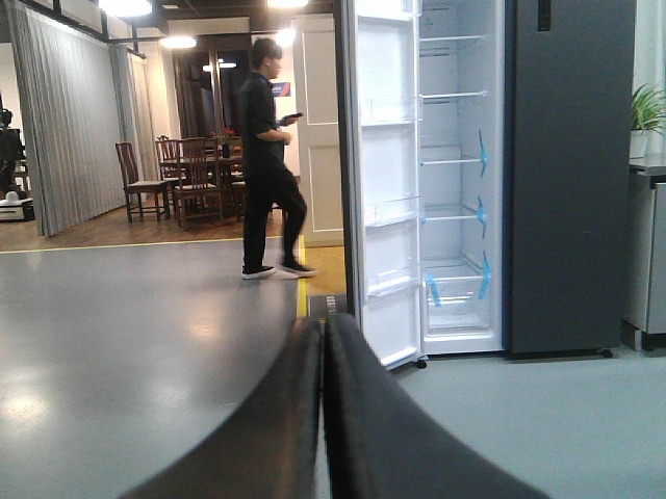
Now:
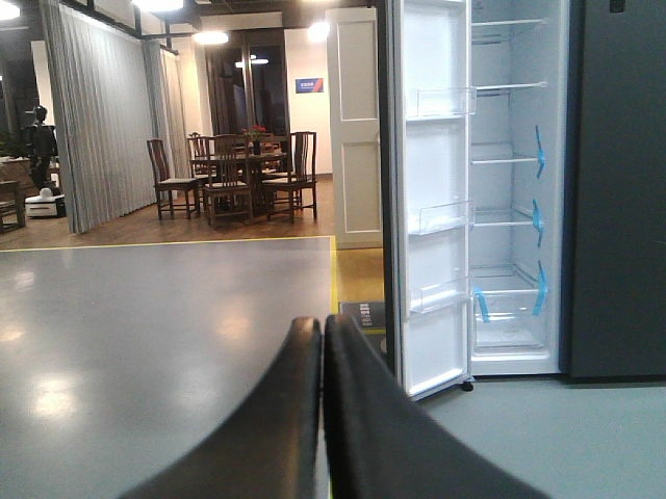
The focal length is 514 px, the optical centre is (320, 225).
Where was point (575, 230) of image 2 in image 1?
[512, 222]
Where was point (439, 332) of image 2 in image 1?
[395, 314]
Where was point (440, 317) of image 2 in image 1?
[396, 301]
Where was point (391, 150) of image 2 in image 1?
[349, 151]
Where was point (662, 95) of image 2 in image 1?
[584, 102]
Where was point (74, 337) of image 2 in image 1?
[51, 333]
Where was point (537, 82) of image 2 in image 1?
[479, 91]
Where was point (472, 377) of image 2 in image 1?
[426, 356]
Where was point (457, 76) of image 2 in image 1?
[406, 86]
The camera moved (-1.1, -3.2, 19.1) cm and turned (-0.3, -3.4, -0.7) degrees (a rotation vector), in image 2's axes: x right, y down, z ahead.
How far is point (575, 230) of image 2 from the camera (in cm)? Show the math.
Match in image 1: (512, 222)
Lens distortion: small
Corrected for the turn = (512, 222) rotated by (0.3, 3.4, 0.7) degrees = (548, 222)
Disparity in x = 548 − 575 = -27 px
Pixels from centre = 548 − 320 = 228 px
Depth = (focal length × move right − pixels from centre × move ahead) / disparity = (514 × (-1.1) − 228 × 19.1) / (-27) = (-565.4 − 4354.8) / (-27) = -4920.2 / (-27) = 182.2 cm
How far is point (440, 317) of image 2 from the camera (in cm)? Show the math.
Match in image 1: (396, 301)
Lens distortion: small
Corrected for the turn = (396, 301) rotated by (0.3, 3.4, 0.7) degrees = (426, 300)
Disparity in y = 300 − 317 = -17 px
Pixels from centre = 300 − 225 = 75 px
Depth = (focal length × move down − pixels from centre × move ahead) / disparity = (514 × (-3.2) − 75 × 19.1) / (-17) = (-1644.8 − 1432.5) / (-17) = -3077.3 / (-17) = 181.0 cm
